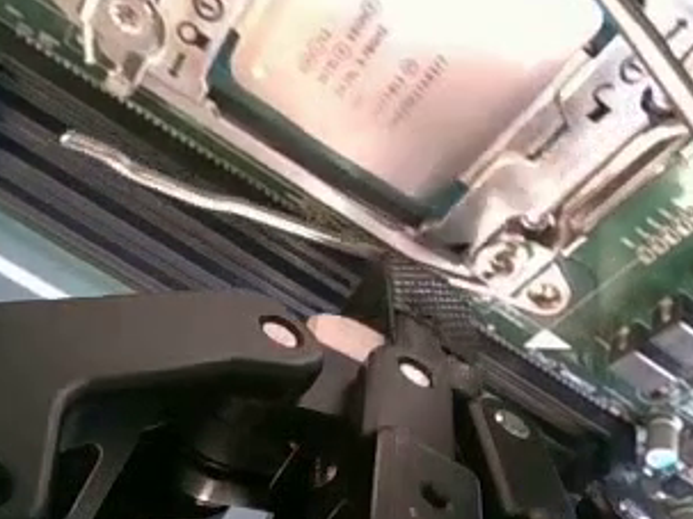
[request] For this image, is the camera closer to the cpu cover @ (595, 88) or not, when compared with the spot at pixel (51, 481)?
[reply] no
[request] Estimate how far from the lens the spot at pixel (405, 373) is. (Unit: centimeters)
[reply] Looks like 12.4 centimeters.
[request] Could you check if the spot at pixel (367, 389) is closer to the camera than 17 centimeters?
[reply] yes
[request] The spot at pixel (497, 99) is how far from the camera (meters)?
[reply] That's 0.128 meters.
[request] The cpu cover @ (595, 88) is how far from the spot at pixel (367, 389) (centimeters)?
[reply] Roughly 5.1 centimeters in a straight line.
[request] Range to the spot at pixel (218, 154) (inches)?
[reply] It's about 6.0 inches away.
